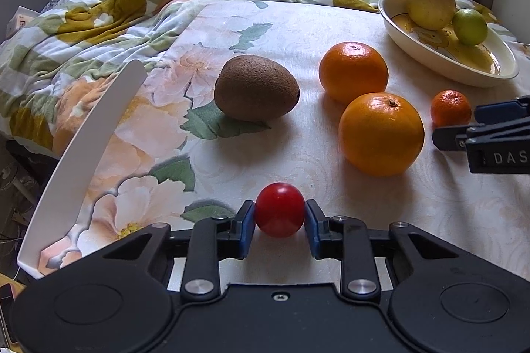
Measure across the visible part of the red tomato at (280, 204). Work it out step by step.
Physical size ~ 2.9 cm
Edge pixels: (277, 238), (282, 182)
Size in pixels = sqrt((282 - 277)**2 + (238 - 182)**2) = 56 px
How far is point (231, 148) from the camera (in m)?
0.193
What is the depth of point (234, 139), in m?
0.198
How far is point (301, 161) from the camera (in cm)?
18.6
